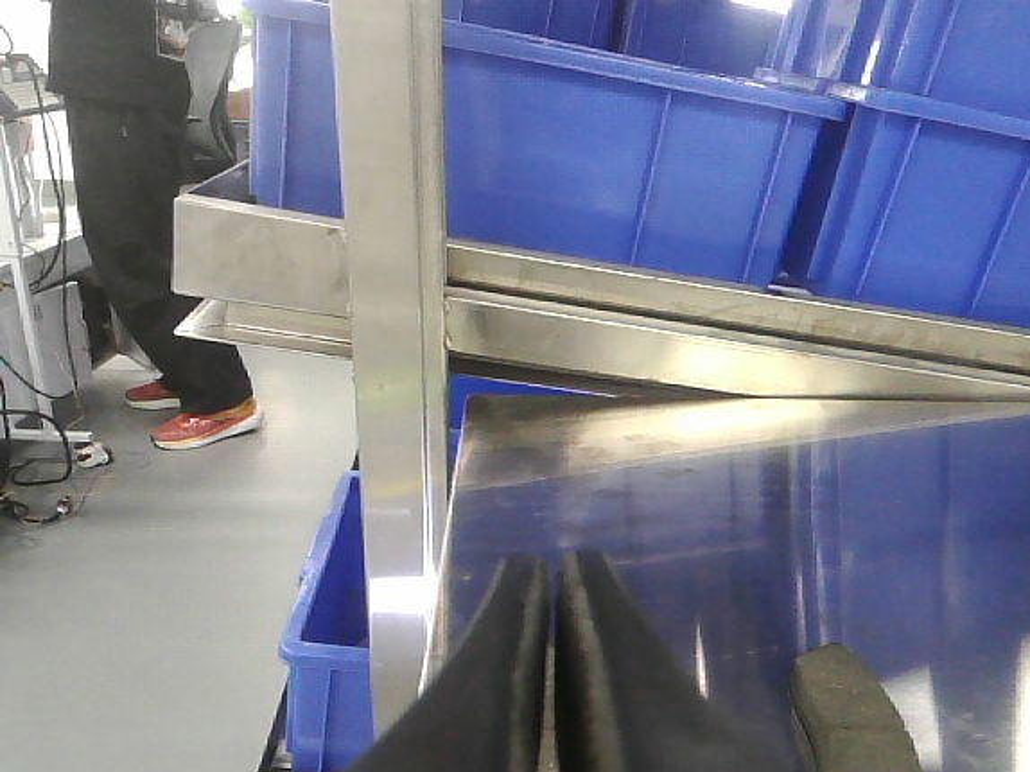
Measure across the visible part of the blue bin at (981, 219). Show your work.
Real size ≈ 15.0 cm
Endpoints: (965, 317), (999, 115)
Size in pixels = sqrt((999 - 965)^2 + (317 - 115)^2) = 205 px
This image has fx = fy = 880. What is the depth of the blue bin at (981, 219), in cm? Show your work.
Distance = focal length * real size / size in pixels = 880 * 15.0 / 205 = 64.4 cm
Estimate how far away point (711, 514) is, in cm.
50.5
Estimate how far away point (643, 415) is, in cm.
60.2
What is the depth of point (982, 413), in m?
0.609
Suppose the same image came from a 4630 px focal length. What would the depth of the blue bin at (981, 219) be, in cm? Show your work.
Distance = focal length * real size / size in pixels = 4630 * 15.0 / 205 = 338.8 cm
